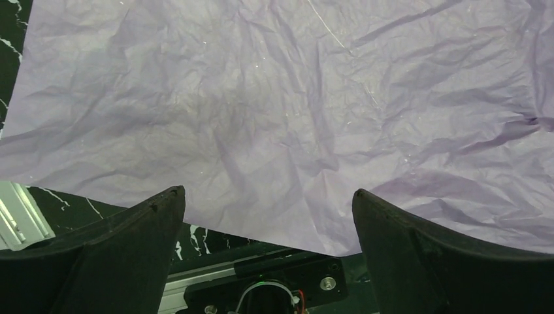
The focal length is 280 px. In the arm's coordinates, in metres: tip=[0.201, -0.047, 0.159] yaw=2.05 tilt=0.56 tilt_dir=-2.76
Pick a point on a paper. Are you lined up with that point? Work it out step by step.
Paper: pixel (279, 104)
Where the gripper would land: (261, 135)
Offset right in the image ≈ 0.018 m
Offset up in the image ≈ 0.030 m
Image right, in the arm's axes = (cos(yaw), sin(yaw)) = (cos(2.05), sin(2.05)) = (-0.461, 0.887)
Image up, in the arm's axes = (-sin(yaw), cos(yaw)) = (-0.887, -0.461)
Move = offset right · image right + offset up · image up = 0.018 · (-0.461, 0.887) + 0.030 · (-0.887, -0.461) = (-0.035, 0.002) m
Target = tip + move = (0.201, -0.047) + (-0.035, 0.002) = (0.166, -0.045) m
Length of the move = √((-0.035)² + 0.002²) = 0.035 m
Lined up (within 0.02 m)? 0.035 ≥ 0.02, so no
